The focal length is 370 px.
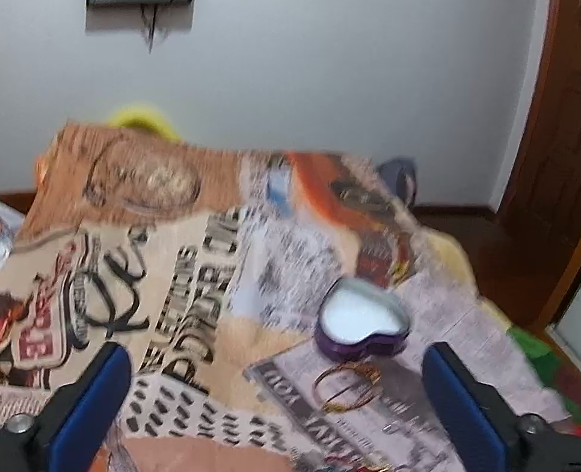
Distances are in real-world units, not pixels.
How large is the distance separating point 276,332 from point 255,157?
2.116 ft

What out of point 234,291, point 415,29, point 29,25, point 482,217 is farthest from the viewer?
point 482,217

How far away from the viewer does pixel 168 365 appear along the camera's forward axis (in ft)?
0.865

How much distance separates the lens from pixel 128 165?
622 millimetres

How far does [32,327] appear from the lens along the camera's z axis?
30.0cm

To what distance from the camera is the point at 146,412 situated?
22.1 cm

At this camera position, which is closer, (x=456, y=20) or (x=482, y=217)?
(x=456, y=20)

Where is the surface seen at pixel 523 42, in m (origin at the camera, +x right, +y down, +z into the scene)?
(1.364, -1.126, 1.623)

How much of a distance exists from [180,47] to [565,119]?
6.367ft

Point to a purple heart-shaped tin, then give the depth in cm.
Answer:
(362, 321), 37.7 cm

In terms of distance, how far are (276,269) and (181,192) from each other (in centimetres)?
29.5

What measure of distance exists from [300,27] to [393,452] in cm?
147.8

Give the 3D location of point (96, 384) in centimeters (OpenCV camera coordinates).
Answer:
(-5.1, 3.9, 8.2)

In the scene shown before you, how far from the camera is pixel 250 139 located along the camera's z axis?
1.526 metres

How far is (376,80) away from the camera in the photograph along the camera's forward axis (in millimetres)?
1541

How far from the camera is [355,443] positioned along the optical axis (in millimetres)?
259

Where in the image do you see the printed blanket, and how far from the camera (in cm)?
(180,278), 40.5 cm

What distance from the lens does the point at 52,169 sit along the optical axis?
1.949 ft

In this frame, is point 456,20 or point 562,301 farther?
point 456,20
